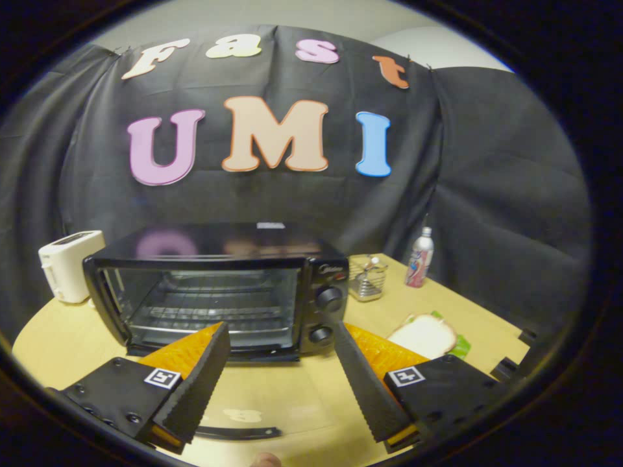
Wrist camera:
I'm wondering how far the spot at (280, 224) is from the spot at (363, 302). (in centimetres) 28.2 centimetres.
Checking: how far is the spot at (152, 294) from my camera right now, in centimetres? 27.8 centimetres.
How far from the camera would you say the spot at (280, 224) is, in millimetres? 384 millimetres.
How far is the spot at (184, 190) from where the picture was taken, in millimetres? 554 millimetres.
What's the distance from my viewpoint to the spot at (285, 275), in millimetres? 292 millimetres.
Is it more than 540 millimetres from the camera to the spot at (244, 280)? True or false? False.
